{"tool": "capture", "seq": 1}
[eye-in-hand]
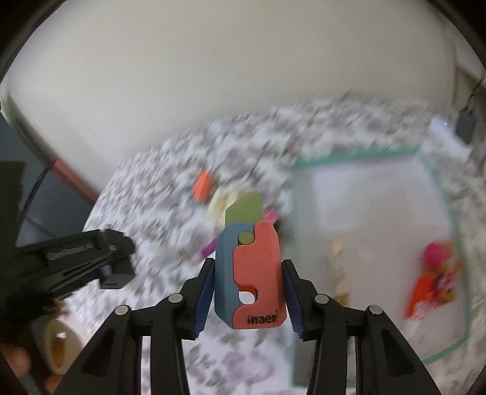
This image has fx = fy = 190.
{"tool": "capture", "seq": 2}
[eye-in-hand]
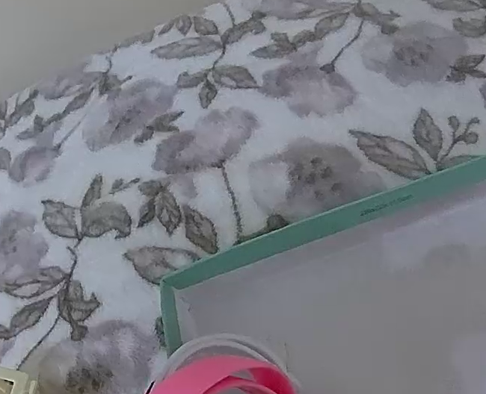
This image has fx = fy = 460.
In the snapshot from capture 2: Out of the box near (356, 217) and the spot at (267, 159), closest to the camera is the box near (356, 217).
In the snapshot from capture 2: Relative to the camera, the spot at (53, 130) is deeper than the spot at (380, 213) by 14.2 cm.
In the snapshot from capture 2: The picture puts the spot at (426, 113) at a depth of 26.2 cm.
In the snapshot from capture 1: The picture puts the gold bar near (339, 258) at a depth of 18.6 cm.
